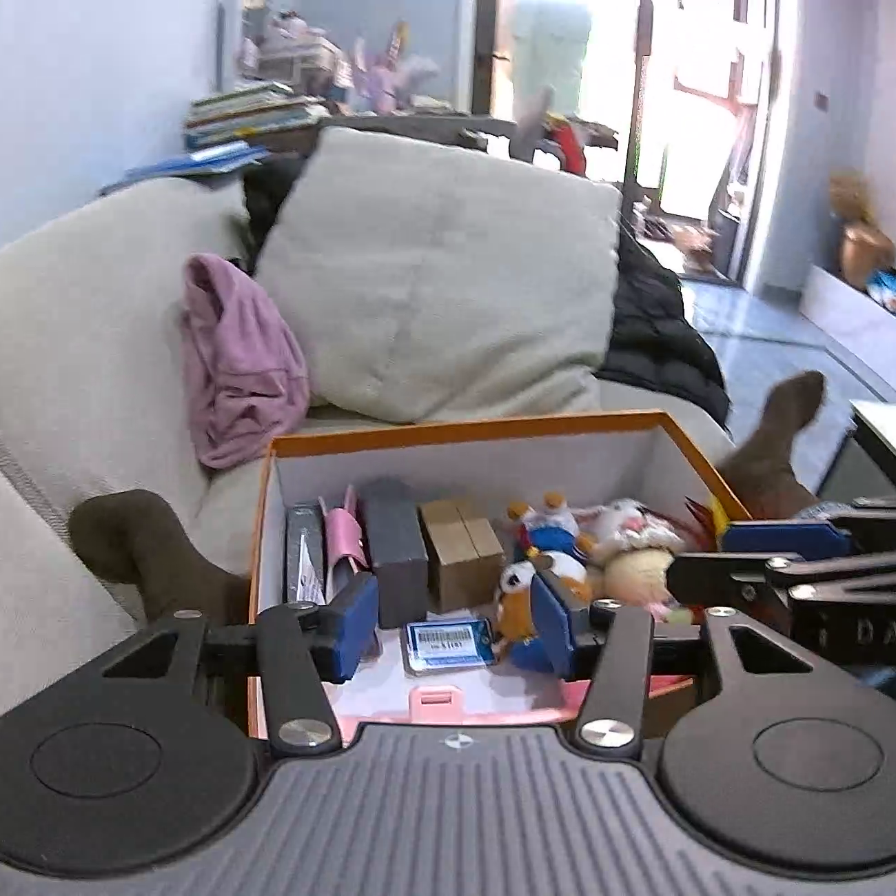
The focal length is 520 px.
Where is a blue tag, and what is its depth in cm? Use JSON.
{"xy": [447, 642], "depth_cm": 31.3}
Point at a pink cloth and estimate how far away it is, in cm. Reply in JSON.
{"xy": [233, 359], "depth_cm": 43.3}
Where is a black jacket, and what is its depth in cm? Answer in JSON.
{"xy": [655, 338], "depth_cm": 63.1}
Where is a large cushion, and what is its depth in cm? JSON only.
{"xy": [440, 290], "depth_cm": 52.5}
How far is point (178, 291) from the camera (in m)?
0.48
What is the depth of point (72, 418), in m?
0.31
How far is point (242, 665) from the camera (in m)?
0.08
